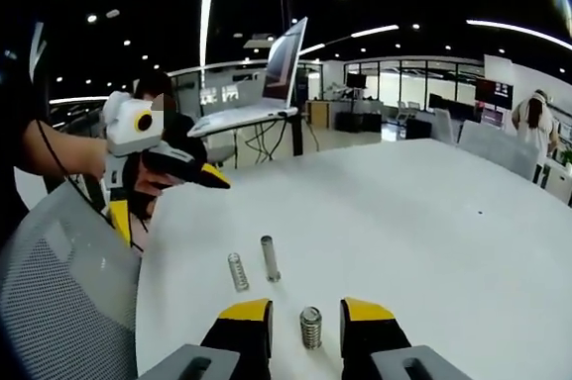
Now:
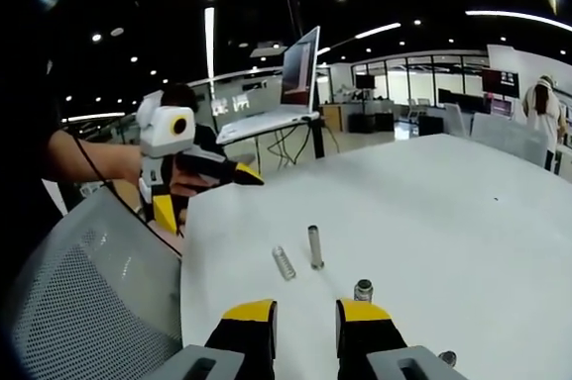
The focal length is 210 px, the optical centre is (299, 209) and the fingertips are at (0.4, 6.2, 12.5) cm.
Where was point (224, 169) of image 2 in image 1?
[190, 170]
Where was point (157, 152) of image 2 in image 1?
[120, 151]
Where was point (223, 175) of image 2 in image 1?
[189, 176]
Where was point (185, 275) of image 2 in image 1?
[145, 274]
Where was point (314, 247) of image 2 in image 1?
[269, 259]
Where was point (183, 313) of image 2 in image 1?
[139, 312]
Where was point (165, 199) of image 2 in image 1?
[120, 205]
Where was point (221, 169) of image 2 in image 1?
[187, 169]
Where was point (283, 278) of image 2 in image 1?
[236, 289]
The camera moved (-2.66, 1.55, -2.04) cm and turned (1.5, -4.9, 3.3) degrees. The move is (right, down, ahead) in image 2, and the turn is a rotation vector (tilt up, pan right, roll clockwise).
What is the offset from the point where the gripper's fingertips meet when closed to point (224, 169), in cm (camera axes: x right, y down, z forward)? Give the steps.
Match in image 1: (190, 170)
Lens distortion: too large to triangulate
Depth by eye ≈ 26.5 cm
Right of the camera ≈ -10.0 cm
Down from the camera ≈ -5.4 cm
From the fingertips = (right, down, depth) - fingertips = (-10.0, -5.4, 26.5) - (0.4, 6.2, 12.5) = (-10.4, -11.6, 14.0) cm
Would the fingertips close on that exact spot? no
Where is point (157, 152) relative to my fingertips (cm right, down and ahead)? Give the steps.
Match in image 1: (120, 151)
Lens distortion: too large to triangulate
Depth by eye ≈ 19.1 cm
Right of the camera ≈ -16.0 cm
Down from the camera ≈ -6.4 cm
From the fingertips = (right, down, depth) - fingertips = (-16.0, -6.4, 19.1) - (0.4, 6.2, 12.5) = (-16.4, -12.6, 6.6) cm
Would the fingertips close on that exact spot? no
